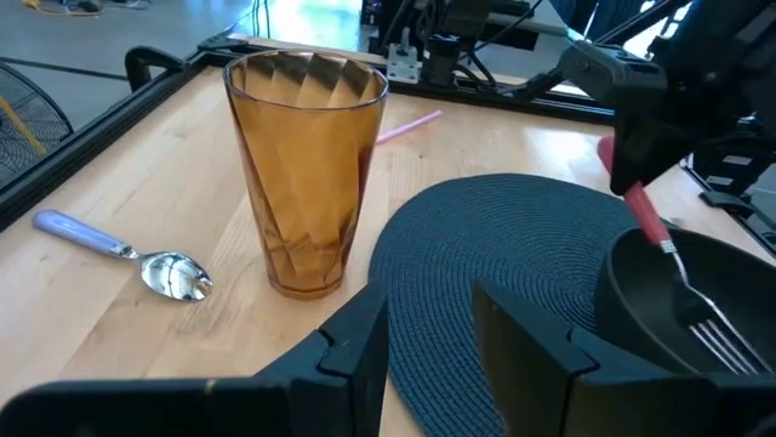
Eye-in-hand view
Q1. tcp to the spoon at (127, 254) along the approach axis, how far
(in millimeters) Answer in a sentence.
A1. It's 177 mm.

Q2. Looking at the image, does the spoon at (127, 254) sit to the right of the end effector? Reply YES or NO.
A2. NO

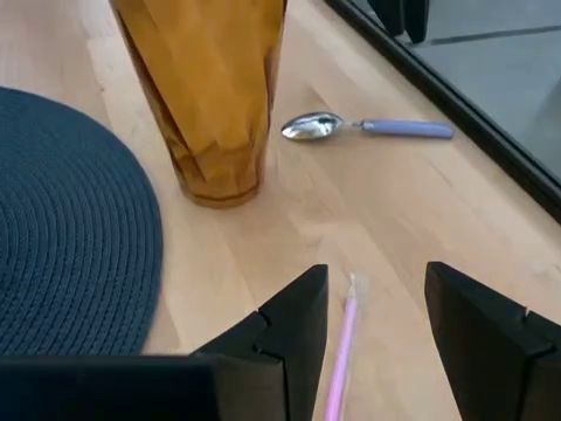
Q3. tcp to the straw at (344, 339) along the approach axis, how far
(in millimeters) Answer in a sentence.
A3. It's 86 mm.

Q4. Looking at the image, does the cup at (203, 81) sit to the right of the end effector? Reply YES or NO.
A4. NO

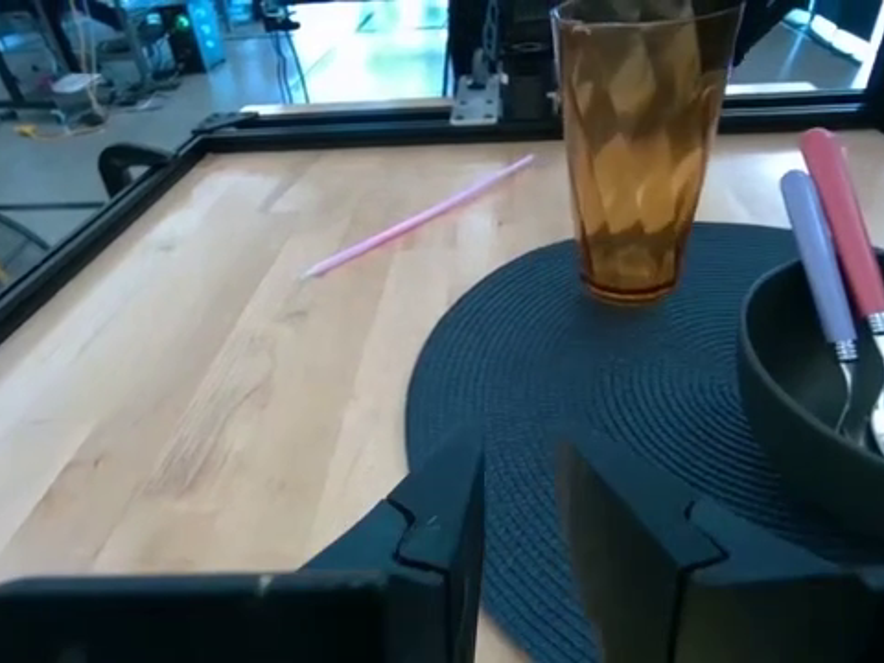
Q5. tcp to the pink straw at (420, 220) along the approach axis, how far
(in millimeters) Answer in a sentence.
A5. It's 413 mm.

Q6. Looking at the image, does the pink straw at (420, 220) sit to the right of the end effector? Reply YES or NO.
A6. NO

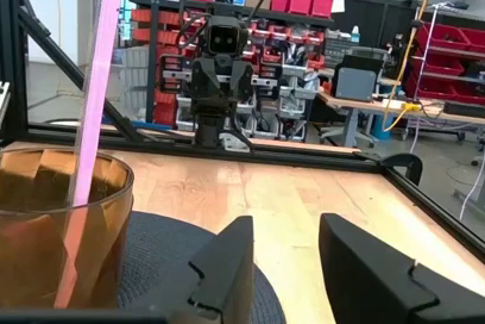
Q7. tcp to the cup at (32, 232) along the approach axis, how far
(in millimeters) Answer in a sentence.
A7. It's 52 mm.

Q8. Looking at the image, does the cup at (32, 232) sit to the right of the end effector? Reply YES or NO.
A8. NO

